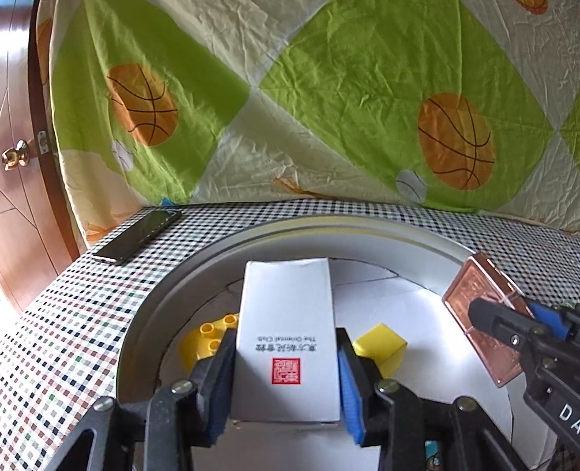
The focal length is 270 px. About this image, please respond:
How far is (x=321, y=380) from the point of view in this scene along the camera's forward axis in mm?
89

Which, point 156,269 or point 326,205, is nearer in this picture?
point 156,269

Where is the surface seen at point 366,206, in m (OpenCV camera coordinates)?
(0.126, -0.050, 0.436)

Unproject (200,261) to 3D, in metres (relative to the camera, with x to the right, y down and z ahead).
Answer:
(-0.072, 0.020, 0.210)

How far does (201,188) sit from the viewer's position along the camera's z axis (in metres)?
0.436

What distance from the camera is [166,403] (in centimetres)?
6.1

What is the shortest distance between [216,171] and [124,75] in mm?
251

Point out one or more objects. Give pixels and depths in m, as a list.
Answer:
- round tray (137, 341): 0.136 m
- yellow brick (203, 341): 0.147 m
- phone (137, 235): 0.370 m

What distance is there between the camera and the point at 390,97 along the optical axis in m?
0.339

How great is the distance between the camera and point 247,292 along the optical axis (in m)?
0.118

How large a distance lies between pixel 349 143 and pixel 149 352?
37.7cm

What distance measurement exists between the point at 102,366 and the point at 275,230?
20.1 cm

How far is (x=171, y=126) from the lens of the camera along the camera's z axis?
1.286ft

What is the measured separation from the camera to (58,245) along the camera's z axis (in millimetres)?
487

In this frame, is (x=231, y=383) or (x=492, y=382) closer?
(x=231, y=383)

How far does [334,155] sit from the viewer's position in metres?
0.412

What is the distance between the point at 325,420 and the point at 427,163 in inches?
16.16

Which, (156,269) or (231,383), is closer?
(231,383)
